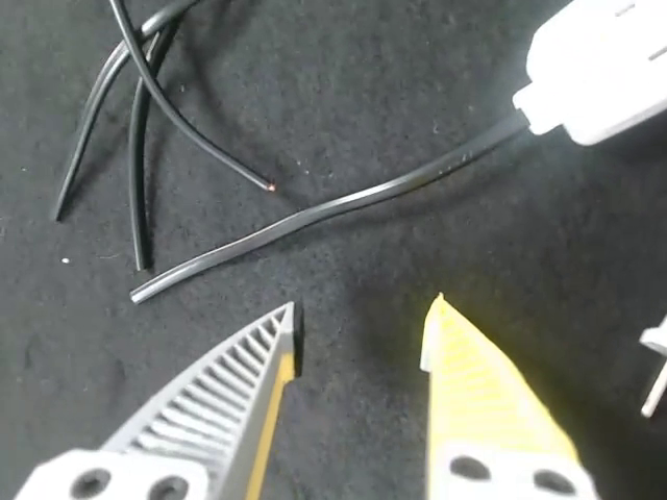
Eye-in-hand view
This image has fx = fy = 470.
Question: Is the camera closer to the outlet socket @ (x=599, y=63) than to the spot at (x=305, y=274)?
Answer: yes

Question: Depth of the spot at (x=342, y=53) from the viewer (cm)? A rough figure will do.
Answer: 15 cm.

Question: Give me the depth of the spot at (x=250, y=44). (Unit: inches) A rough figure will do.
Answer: That's 6 in.

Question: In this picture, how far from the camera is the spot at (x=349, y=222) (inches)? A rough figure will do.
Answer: It's about 6 in away.

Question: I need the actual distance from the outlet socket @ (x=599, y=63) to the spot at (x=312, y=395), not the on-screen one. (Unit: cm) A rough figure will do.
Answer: 11 cm

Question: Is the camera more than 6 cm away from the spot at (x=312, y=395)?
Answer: yes

